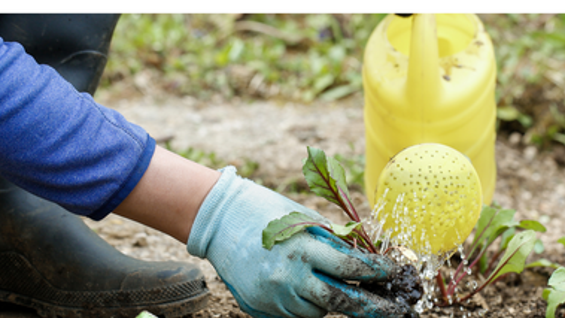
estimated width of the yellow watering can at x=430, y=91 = 14 cm
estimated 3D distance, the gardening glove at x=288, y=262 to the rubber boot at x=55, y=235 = 27 cm
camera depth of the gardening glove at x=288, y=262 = 80 cm
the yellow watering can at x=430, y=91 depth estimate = 94 cm
